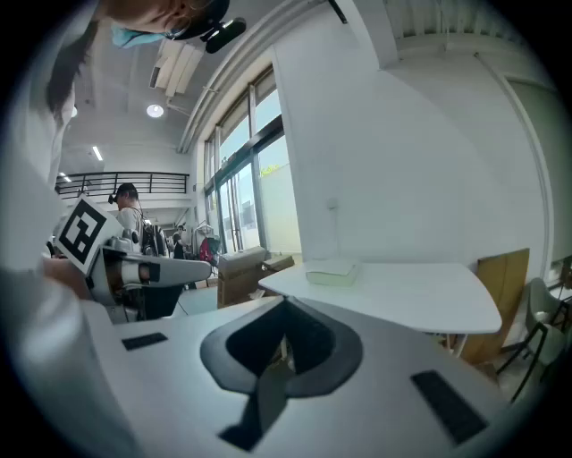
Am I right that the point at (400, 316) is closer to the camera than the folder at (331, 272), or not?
Yes
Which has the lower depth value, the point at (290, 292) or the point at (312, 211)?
The point at (290, 292)
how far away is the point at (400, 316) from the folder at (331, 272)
391 millimeters
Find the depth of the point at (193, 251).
2876 millimeters
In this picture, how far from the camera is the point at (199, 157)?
3974 millimeters
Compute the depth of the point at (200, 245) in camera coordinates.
2793 millimeters
